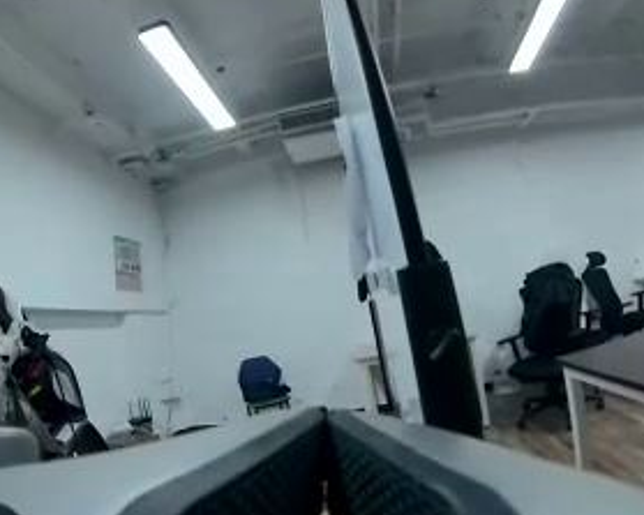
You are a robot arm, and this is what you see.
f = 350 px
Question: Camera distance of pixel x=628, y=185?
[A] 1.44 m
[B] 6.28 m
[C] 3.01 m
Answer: [C] 3.01 m

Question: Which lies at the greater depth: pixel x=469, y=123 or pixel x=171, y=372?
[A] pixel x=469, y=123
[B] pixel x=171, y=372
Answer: [B] pixel x=171, y=372

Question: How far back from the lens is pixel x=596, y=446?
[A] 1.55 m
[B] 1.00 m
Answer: [A] 1.55 m

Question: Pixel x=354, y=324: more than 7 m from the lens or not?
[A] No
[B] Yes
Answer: [A] No

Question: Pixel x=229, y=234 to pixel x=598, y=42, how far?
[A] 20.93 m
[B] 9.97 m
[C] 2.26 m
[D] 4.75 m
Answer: [D] 4.75 m

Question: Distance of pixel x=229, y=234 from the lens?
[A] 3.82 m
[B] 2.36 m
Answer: [A] 3.82 m

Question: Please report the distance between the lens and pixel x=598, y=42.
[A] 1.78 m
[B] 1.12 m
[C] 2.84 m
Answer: [C] 2.84 m

